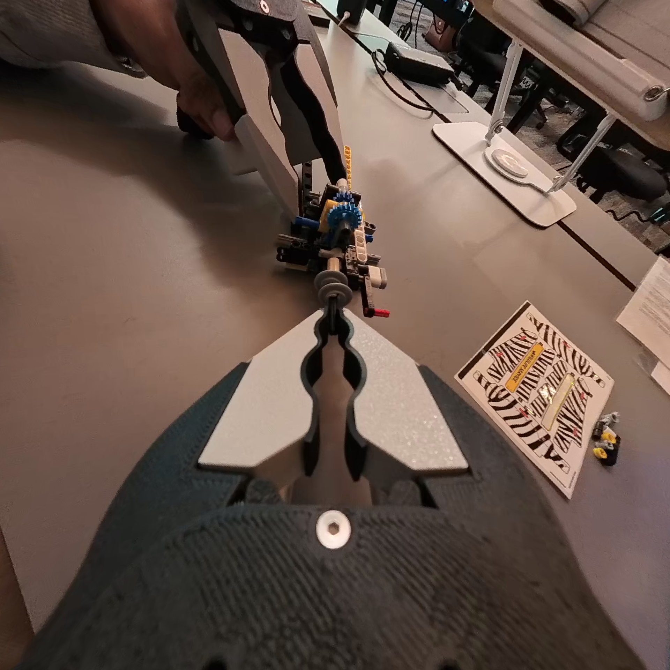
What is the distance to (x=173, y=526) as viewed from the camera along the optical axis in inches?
2.11

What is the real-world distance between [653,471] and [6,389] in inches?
16.76

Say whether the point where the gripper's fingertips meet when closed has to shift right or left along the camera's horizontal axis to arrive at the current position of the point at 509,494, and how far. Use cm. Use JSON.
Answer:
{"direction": "right", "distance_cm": 3.7}

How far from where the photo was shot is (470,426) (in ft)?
0.241

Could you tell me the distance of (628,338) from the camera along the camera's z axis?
1.017 ft

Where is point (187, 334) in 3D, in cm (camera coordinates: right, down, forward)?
(-8.7, -0.1, 16.6)

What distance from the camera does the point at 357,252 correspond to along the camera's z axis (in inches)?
7.28

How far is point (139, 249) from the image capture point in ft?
0.600

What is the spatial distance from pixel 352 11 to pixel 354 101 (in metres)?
0.330

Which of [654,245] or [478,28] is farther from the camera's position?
[654,245]

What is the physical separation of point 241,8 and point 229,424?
0.219 m

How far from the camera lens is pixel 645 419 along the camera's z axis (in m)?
0.253

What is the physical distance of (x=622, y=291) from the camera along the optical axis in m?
0.360

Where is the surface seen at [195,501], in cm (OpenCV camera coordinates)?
(-2.8, 3.4, 5.7)

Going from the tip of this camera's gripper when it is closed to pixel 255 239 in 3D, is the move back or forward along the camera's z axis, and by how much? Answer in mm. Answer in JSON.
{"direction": "forward", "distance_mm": 64}

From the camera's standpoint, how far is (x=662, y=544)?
194 millimetres

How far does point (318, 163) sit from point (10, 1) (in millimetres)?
221

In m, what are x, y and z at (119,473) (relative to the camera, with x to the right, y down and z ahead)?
(-0.097, 0.062, 0.127)

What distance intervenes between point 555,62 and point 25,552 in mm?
537

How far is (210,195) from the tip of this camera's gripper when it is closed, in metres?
0.156

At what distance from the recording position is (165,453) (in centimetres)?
6.6

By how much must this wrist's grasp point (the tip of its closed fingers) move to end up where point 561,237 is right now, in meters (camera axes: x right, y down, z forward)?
(0.309, -0.119, 0.230)

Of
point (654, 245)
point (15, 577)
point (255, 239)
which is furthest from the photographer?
point (654, 245)

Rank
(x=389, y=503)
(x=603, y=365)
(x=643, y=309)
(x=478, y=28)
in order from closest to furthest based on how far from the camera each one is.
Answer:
(x=389, y=503) → (x=603, y=365) → (x=643, y=309) → (x=478, y=28)

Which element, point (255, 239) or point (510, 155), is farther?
point (510, 155)

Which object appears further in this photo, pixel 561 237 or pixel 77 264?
pixel 561 237

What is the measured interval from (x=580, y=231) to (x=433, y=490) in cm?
52.3
